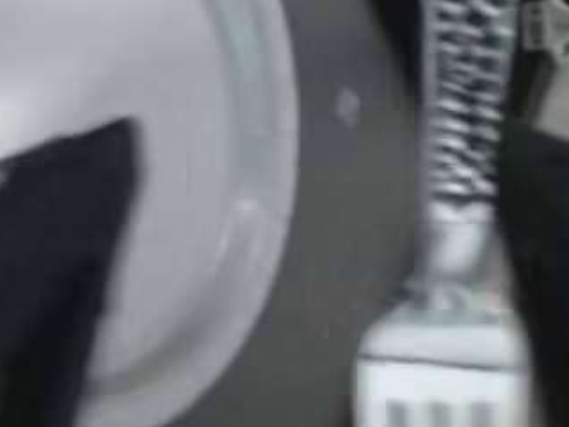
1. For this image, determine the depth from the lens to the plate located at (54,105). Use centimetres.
about 43.8 centimetres
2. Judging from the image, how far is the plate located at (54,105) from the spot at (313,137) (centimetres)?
about 19.1 centimetres
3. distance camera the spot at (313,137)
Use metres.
about 0.598 metres
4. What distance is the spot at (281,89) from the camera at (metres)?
about 0.550 metres
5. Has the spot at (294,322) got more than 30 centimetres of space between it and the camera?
yes
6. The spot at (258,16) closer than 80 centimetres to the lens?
yes
